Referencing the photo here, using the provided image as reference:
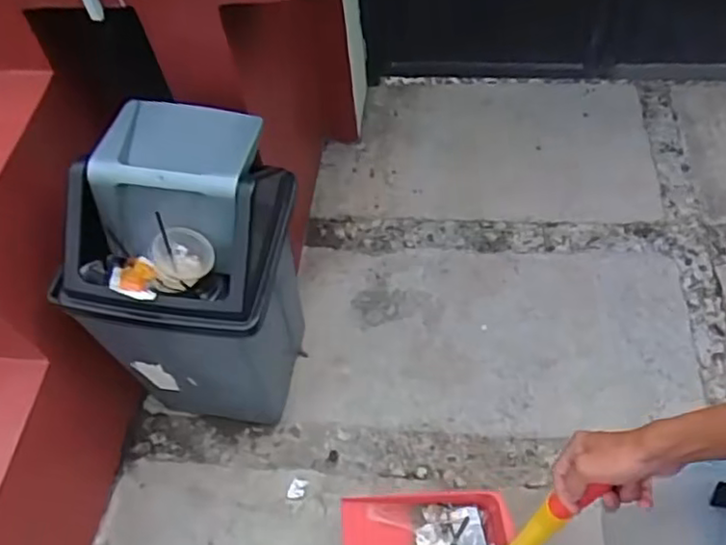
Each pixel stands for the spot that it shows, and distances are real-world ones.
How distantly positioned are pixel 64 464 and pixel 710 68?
186.4cm

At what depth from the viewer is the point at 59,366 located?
1350 mm

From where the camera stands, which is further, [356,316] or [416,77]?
[416,77]

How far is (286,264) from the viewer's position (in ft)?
4.580

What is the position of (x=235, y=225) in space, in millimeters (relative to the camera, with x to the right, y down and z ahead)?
(-190, -70, 970)

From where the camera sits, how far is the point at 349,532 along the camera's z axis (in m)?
1.157

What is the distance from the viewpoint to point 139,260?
1052mm

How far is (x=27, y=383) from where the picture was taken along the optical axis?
1.113 m

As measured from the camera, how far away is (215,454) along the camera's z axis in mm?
1373

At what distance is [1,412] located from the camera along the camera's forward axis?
1093 mm

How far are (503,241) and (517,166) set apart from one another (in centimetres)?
25.9

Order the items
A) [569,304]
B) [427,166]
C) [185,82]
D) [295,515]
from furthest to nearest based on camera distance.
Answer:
[427,166], [569,304], [295,515], [185,82]

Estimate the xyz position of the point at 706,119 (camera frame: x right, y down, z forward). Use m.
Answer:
(0.921, -0.409, 1.745)

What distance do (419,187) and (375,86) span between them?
0.402m

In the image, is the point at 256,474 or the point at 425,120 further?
the point at 425,120

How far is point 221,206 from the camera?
96.4cm

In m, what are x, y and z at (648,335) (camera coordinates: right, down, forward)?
(0.623, 0.138, 1.419)

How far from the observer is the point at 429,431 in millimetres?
1364

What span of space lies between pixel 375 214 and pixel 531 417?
66.5 centimetres

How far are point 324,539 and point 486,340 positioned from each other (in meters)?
0.544

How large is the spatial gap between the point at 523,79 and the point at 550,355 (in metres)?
0.850

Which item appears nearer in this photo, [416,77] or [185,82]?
[185,82]

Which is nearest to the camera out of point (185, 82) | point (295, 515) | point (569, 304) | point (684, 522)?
point (684, 522)
